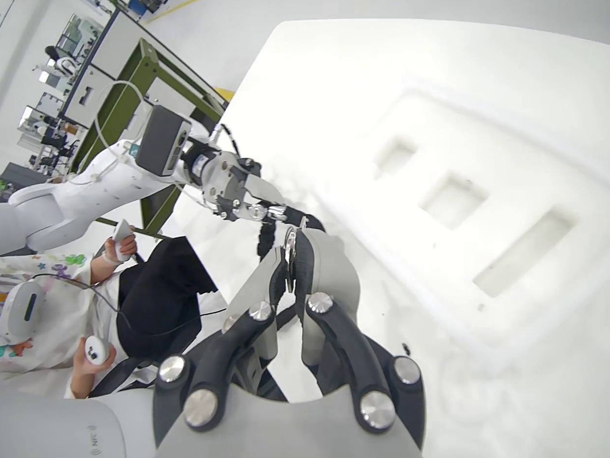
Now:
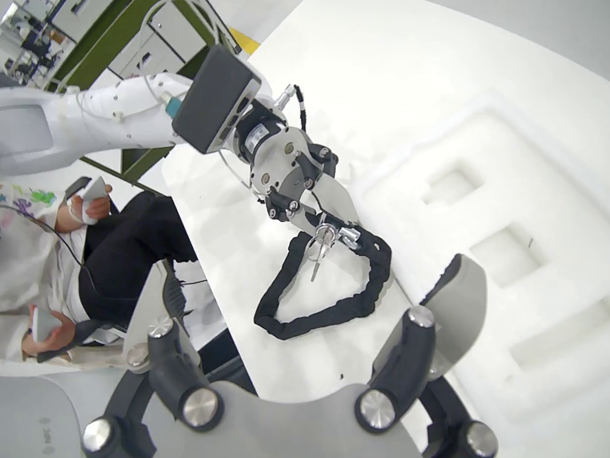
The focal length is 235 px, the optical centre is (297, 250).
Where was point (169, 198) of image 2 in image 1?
[183, 237]
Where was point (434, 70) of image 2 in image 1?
[368, 74]
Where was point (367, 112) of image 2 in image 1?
[322, 123]
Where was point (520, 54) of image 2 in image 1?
[434, 37]
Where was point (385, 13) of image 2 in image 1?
[323, 41]
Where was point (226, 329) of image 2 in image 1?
hidden
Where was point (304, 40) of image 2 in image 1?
[265, 81]
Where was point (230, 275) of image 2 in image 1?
[238, 287]
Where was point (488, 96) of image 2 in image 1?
[406, 80]
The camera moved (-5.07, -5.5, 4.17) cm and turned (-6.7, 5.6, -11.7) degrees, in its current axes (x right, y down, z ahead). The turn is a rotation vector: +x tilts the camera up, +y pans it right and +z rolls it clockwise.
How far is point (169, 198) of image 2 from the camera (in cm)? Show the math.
In image 1: (183, 237)
Lens distortion: small
Without the rotation = (183, 237) rotated by (6.7, -5.6, 11.7) degrees = (159, 181)
Shift in y = 181 - 198 = -17 px
Pixels from centre = 181 - 250 = -69 px
Depth = (focal length * move down - pixels from centre * move ahead) / shift = (235 * (-5.5) - (-69) * 4.17) / (-17) = (-1292.5 - (-287.73)) / (-17) = -1004.77 / (-17) = 59.1 cm
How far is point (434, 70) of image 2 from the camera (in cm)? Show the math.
In image 1: (368, 74)
Lens distortion: too large to triangulate
Depth by eye: about 31.5 cm
